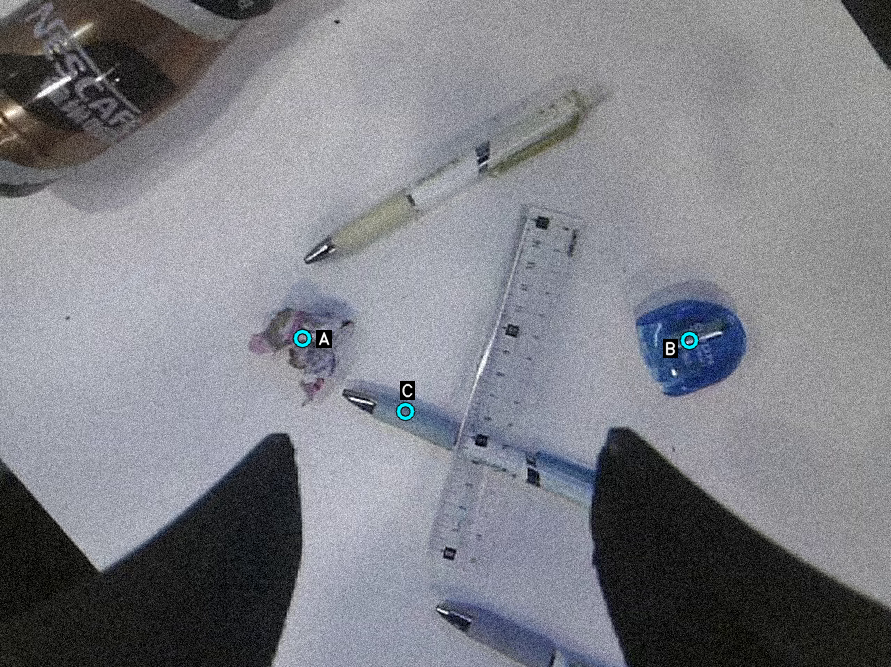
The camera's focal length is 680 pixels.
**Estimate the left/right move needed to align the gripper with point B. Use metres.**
0.106m right

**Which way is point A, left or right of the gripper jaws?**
Left

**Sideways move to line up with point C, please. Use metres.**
0.013m left

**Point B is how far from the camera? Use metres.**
0.285m

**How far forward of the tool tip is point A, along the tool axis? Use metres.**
0.159m

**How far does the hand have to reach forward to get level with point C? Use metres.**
0.157m

